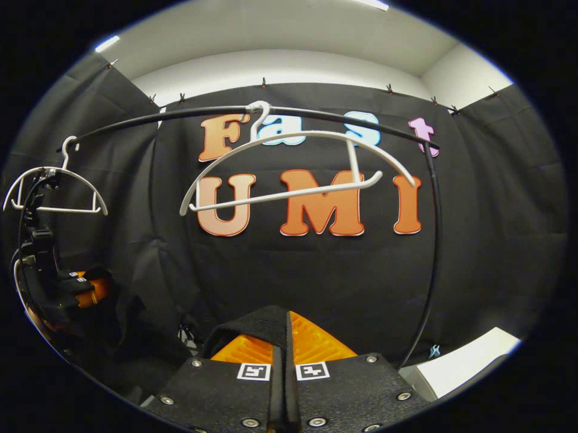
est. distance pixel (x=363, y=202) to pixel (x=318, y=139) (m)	0.420
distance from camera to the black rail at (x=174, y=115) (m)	0.248
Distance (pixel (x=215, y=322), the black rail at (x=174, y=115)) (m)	1.122
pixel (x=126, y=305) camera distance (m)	0.683
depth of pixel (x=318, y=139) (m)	0.899
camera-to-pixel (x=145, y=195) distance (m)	0.783
